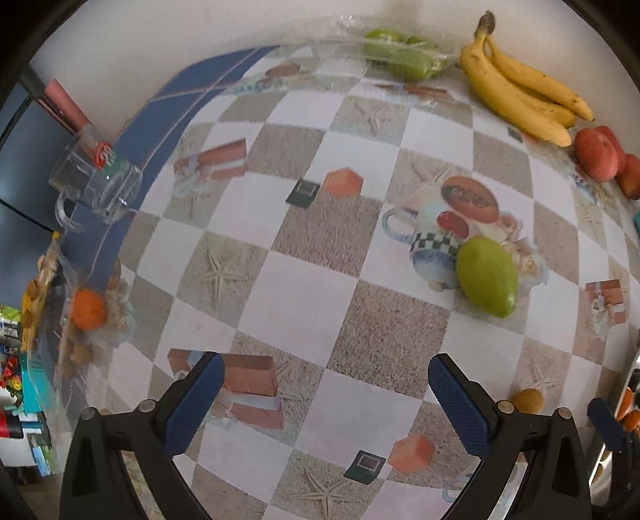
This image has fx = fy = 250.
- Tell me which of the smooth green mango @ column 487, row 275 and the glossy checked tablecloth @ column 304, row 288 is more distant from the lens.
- The glossy checked tablecloth.
